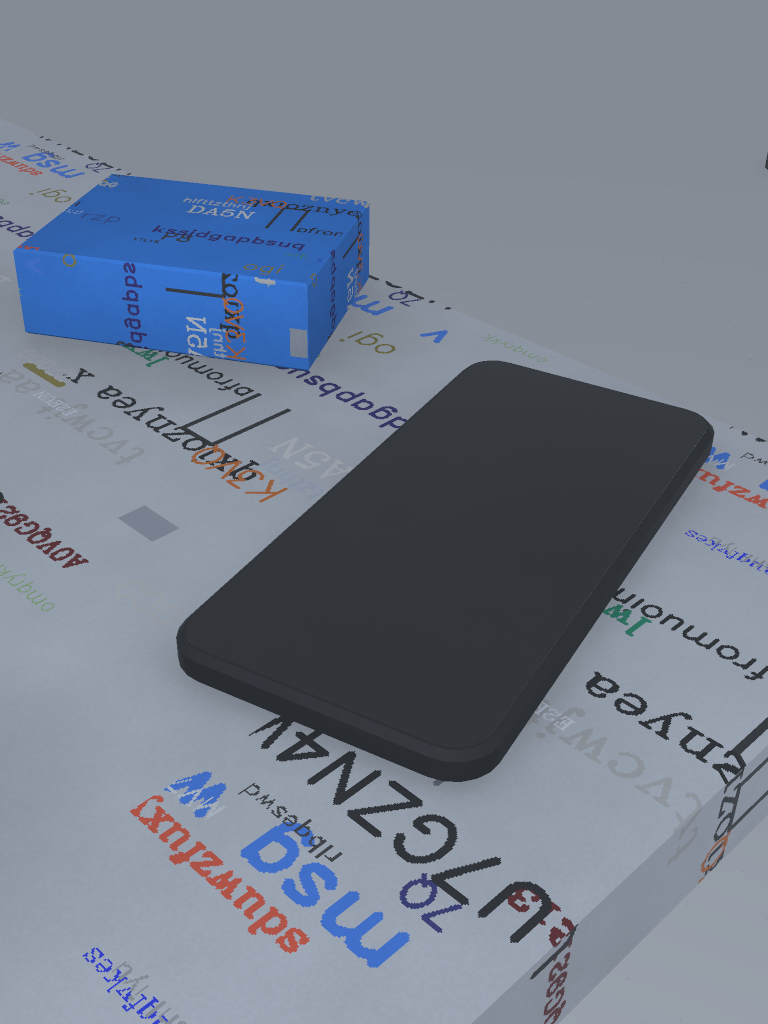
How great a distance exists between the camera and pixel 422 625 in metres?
0.261

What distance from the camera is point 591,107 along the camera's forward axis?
10.432ft

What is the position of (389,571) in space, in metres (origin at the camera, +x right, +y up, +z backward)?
(0.001, -0.013, -0.276)

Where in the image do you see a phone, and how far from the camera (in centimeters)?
[451, 568], 27.7 centimeters

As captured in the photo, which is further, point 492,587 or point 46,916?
point 492,587

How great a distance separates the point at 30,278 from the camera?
0.374m

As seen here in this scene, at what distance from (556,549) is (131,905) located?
12.1cm

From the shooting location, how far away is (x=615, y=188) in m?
2.702

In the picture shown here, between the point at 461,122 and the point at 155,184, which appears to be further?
the point at 461,122

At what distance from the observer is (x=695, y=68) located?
3497 millimetres

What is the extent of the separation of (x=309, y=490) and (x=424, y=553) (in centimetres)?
4.7

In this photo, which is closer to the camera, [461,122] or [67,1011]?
[67,1011]

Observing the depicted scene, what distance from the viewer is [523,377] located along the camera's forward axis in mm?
350

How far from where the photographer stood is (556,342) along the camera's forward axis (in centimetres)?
209.5

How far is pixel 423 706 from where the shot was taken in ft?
0.790

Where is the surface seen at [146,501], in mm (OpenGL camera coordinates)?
(-57, 3, -311)

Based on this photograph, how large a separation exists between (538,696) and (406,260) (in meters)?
2.173

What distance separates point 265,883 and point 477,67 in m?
3.496
